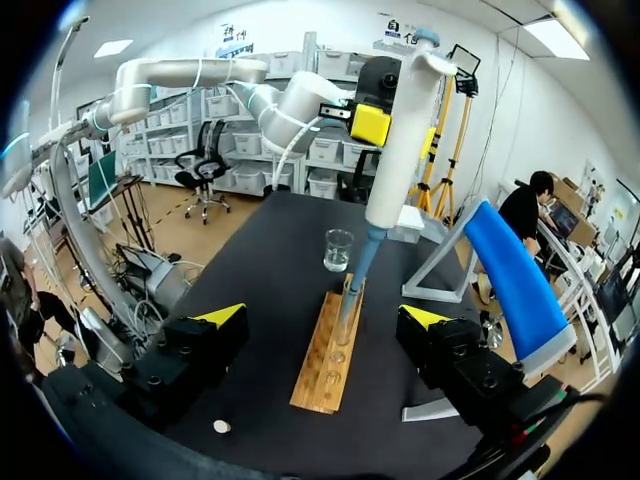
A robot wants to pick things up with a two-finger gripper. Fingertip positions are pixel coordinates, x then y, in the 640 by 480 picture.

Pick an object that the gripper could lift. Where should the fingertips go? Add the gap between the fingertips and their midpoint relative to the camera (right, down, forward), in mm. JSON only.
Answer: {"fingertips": [[320, 245], [355, 251]], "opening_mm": 83, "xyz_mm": [32, 35, 491]}

